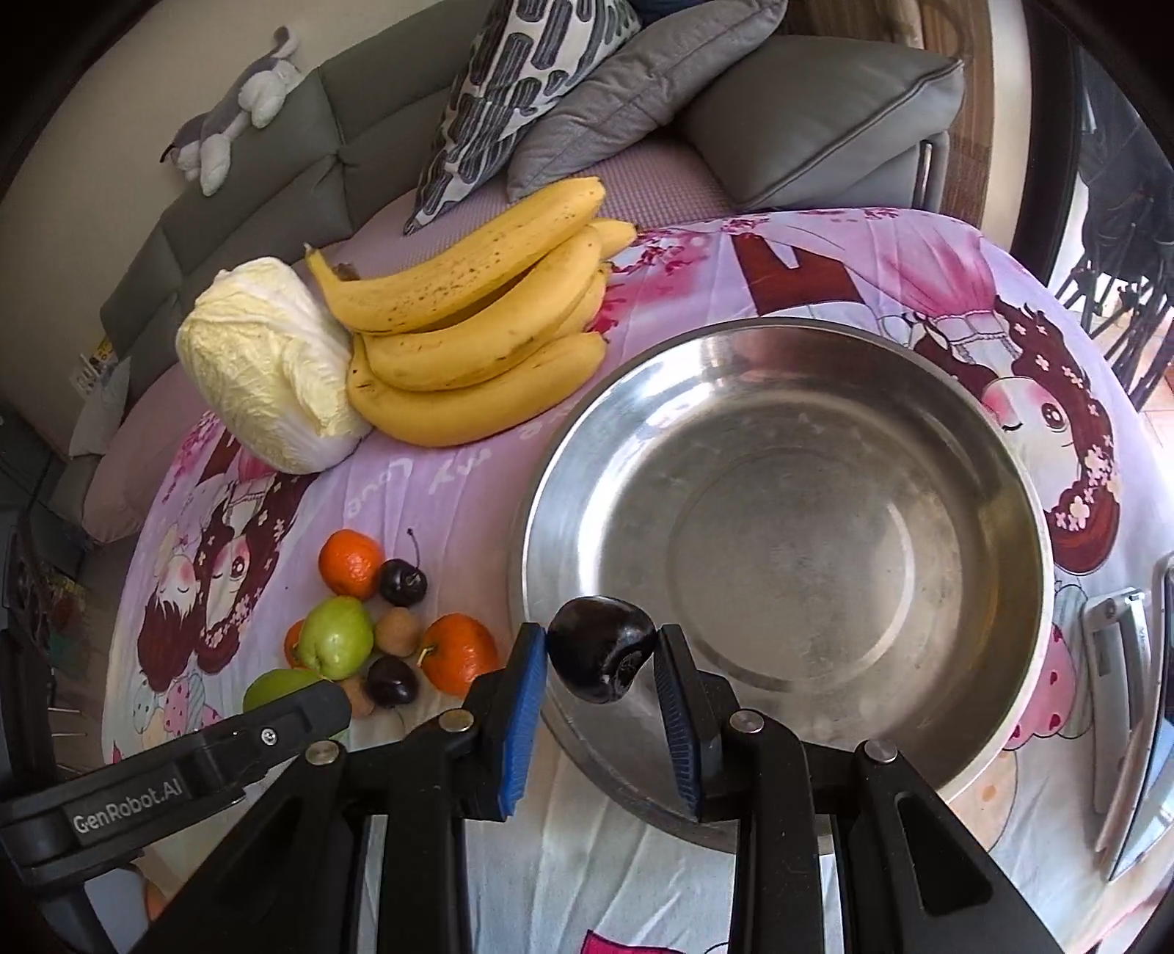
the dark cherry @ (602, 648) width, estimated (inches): 1.0
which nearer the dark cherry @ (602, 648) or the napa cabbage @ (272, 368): dark cherry
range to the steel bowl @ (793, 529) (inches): 7.3
